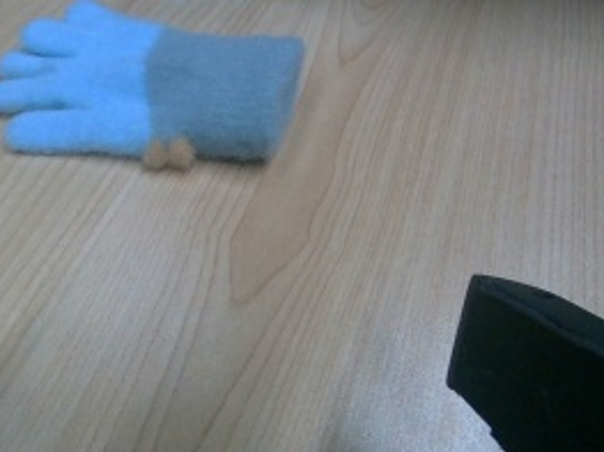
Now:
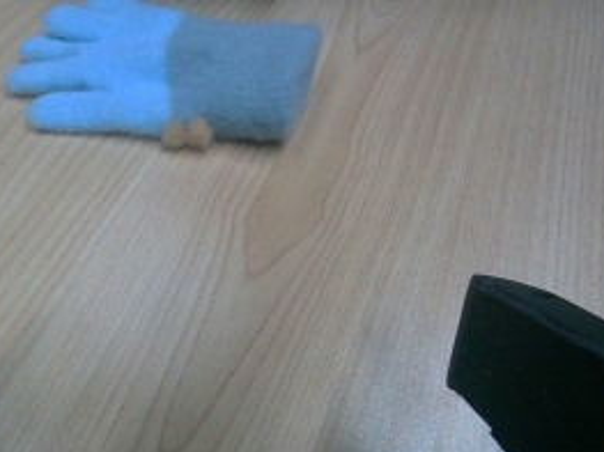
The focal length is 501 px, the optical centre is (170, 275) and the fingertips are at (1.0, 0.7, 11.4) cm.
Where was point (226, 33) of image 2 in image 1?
[206, 47]
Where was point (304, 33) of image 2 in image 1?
[286, 46]
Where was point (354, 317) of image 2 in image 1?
[345, 347]
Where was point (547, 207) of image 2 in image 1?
[538, 224]
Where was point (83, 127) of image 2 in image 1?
[61, 147]
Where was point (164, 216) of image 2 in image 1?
[146, 241]
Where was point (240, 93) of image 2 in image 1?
[221, 111]
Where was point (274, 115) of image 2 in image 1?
[257, 134]
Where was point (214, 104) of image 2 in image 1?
[195, 122]
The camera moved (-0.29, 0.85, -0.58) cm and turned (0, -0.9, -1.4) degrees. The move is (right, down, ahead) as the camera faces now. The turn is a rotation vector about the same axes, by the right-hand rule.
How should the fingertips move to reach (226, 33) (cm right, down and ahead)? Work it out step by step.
Match in image 1: (206, 47)
Lens distortion: small
Without the rotation = (206, 47) rotated by (0, 0.9, 1.4) degrees = (219, 48)
Shift in y = 48 - 33 = 15 px
Pixels from centre = 48 - 275 = -227 px
Depth = (focal length × move down - pixels from centre × move ahead) / shift = (501 × 0.85 - (-227) × (-0.58)) / 15 = (425.85 - 131.66) / 15 = 294.19 / 15 = 19.6 cm
Right of the camera = (x - centre x) × depth / focal length = (226 - 170) × 19.6 / 501 = 2.2 cm
Down from the camera = (y - centre y) × depth / focal length = (33 - 275) × 19.6 / 501 = -9.5 cm
Offset = (right, down, depth) - fingertips = (2.2, -9.5, 19.6) - (1.0, 0.7, 11.4) = (1.2, -10.2, 8.2) cm
Is that point where the fingertips would close? no
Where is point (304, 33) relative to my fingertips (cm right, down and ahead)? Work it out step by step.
Match in image 1: (286, 46)
Lens distortion: small
Without the rotation = (286, 46) rotated by (0, 0.9, 1.4) degrees = (300, 48)
Shift in y = 48 - 33 = 15 px
Pixels from centre = 48 - 275 = -227 px
Depth = (focal length × move down - pixels from centre × move ahead) / shift = (501 × 0.85 - (-227) × (-0.58)) / 15 = (425.85 - 131.66) / 15 = 294.19 / 15 = 19.6 cm
Right of the camera = (x - centre x) × depth / focal length = (304 - 170) × 19.6 / 501 = 5.2 cm
Down from the camera = (y - centre y) × depth / focal length = (33 - 275) × 19.6 / 501 = -9.5 cm
Offset = (right, down, depth) - fingertips = (5.2, -9.5, 19.6) - (1.0, 0.7, 11.4) = (4.2, -10.2, 8.2) cm
Is that point where the fingertips would close? no
